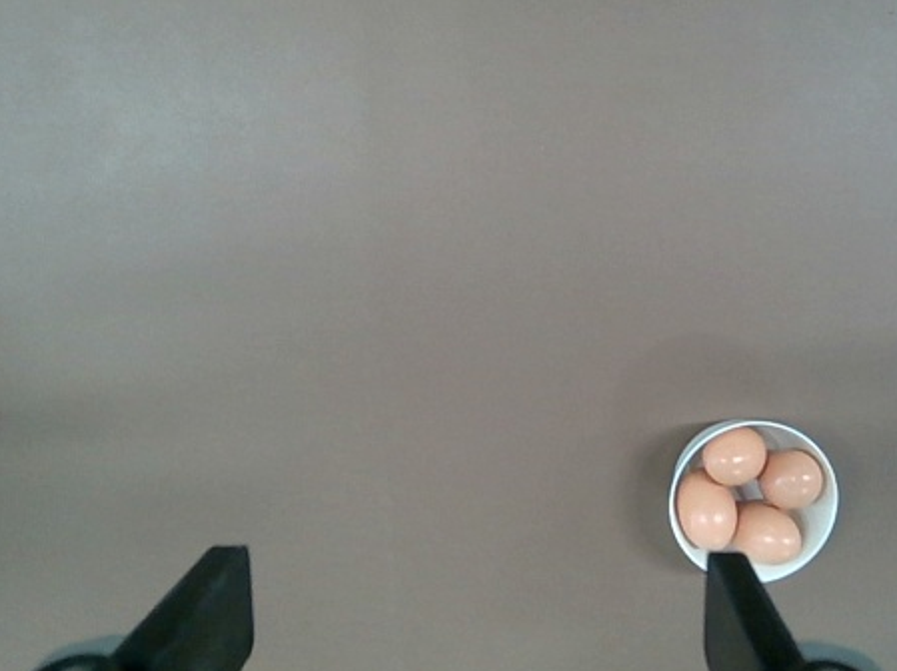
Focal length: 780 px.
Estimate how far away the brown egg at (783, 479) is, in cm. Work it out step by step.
Actual span: about 4.2 cm
Edges: (760, 479), (822, 479)
Span in pixels = 822 - 760 = 62 px
Depth = focal length * actual span / span in pixels = 780 * 4.2 / 62 = 52.8 cm
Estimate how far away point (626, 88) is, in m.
0.549
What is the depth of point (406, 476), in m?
0.580
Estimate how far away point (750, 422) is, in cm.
54.9
